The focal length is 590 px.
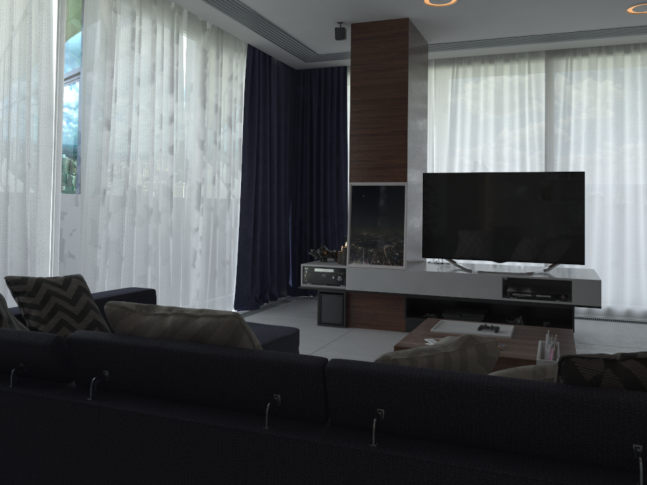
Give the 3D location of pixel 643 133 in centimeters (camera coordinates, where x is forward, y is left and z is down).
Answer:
(542, -298, -101)

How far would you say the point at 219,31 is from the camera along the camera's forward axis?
510 cm

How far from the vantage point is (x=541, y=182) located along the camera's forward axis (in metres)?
4.53

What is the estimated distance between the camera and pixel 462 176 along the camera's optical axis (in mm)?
4747

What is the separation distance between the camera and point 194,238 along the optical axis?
16.1 ft

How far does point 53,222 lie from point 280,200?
2931 millimetres

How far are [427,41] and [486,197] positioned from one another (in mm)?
1681

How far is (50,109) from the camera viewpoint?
3533 millimetres

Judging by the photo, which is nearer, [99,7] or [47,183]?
[47,183]

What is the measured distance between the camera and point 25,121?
3343 mm

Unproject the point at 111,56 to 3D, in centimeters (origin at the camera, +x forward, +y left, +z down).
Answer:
(384, 141, -123)

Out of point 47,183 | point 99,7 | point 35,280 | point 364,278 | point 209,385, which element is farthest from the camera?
point 364,278

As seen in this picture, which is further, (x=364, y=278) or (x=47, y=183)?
(x=364, y=278)

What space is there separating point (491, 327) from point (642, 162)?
3.32m

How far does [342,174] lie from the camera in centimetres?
644

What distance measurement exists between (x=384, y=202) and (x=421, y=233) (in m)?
0.67

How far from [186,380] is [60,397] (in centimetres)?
38

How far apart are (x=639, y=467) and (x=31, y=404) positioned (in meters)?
1.56

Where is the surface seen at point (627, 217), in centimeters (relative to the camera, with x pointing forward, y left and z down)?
(554, -285, -24)

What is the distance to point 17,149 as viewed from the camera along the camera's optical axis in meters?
3.35

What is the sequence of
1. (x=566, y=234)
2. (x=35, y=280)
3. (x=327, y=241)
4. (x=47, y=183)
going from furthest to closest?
1. (x=327, y=241)
2. (x=566, y=234)
3. (x=47, y=183)
4. (x=35, y=280)

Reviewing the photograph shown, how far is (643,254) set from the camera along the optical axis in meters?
5.51

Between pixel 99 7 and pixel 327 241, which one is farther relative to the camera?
pixel 327 241
